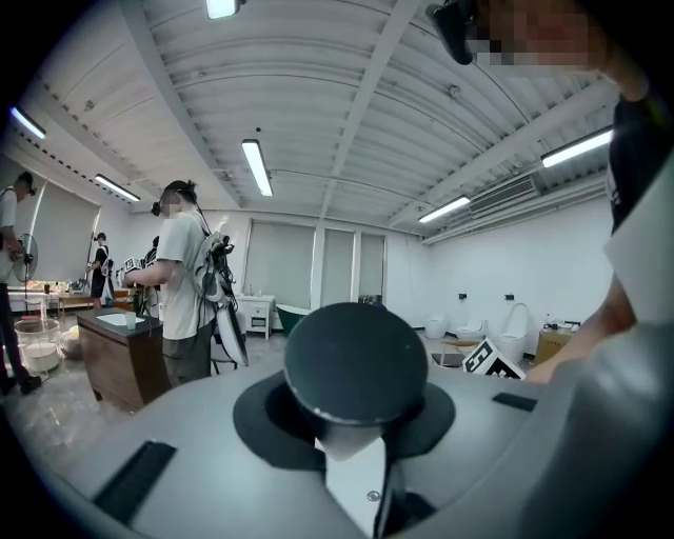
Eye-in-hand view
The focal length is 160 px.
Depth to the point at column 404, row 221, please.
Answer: 147.8 in
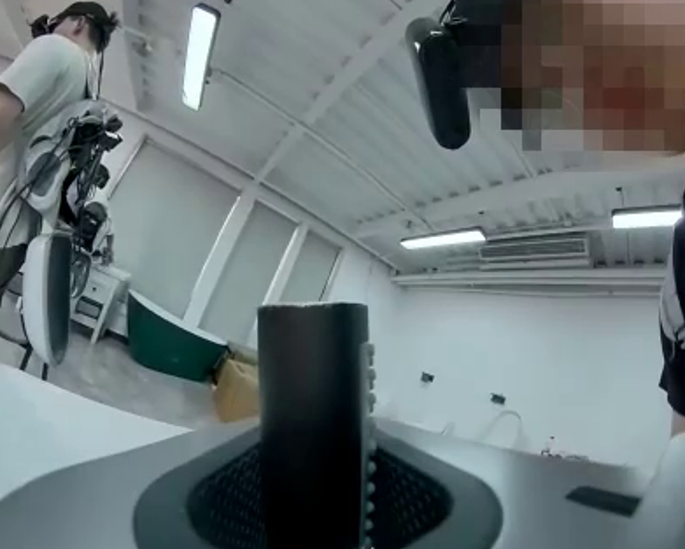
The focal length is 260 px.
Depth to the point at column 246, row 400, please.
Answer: 79.0 in
